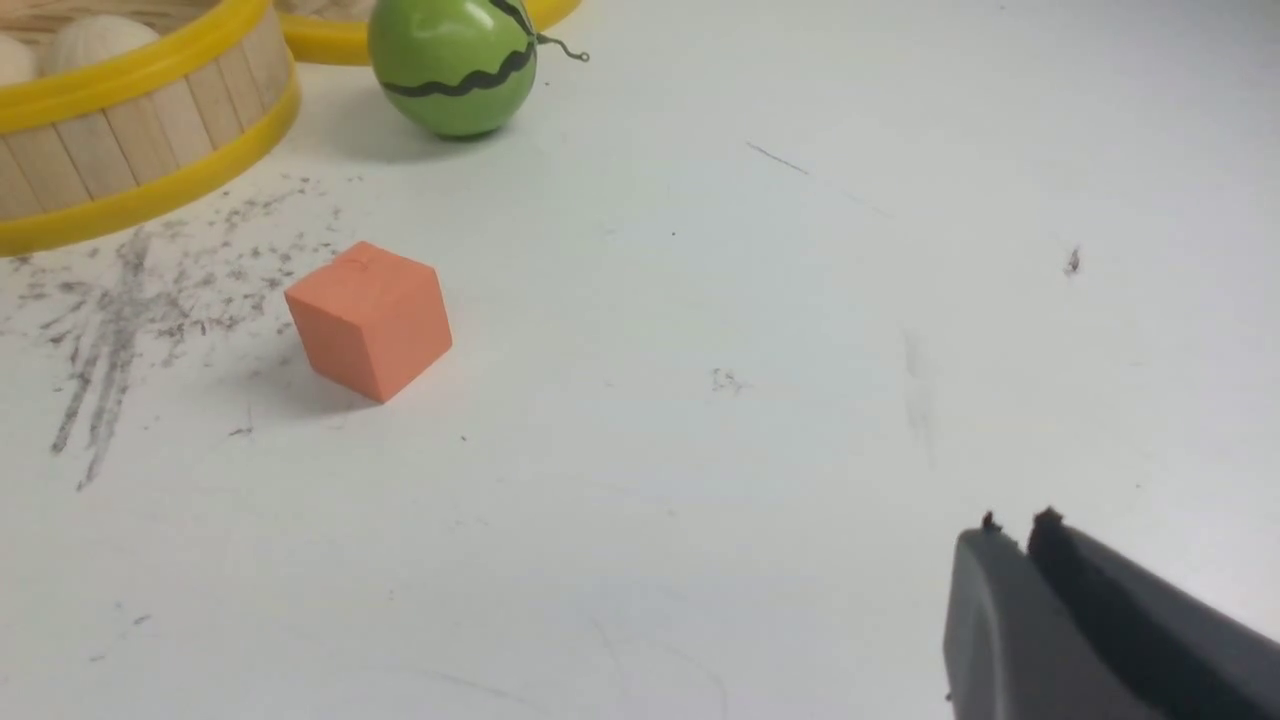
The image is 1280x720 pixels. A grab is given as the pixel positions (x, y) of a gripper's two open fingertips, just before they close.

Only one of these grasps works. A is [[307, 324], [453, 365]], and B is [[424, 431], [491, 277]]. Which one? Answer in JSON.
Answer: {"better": "A", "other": "slips"}

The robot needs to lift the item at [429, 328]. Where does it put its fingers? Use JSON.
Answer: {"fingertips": [[304, 404], [466, 291]]}

